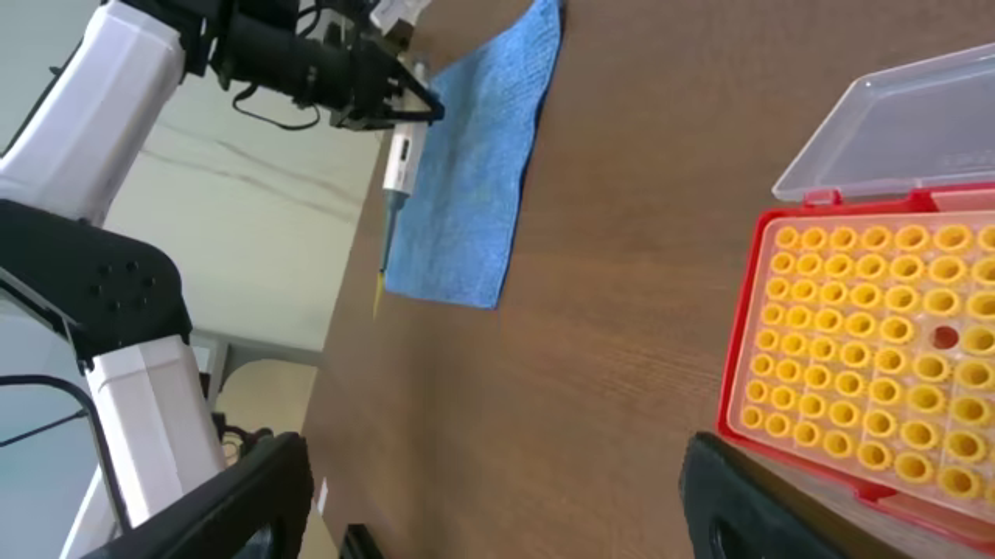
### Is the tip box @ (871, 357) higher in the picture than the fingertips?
yes

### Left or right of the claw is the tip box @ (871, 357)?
right

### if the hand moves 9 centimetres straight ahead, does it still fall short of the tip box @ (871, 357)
no

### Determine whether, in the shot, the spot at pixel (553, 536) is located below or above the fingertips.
below

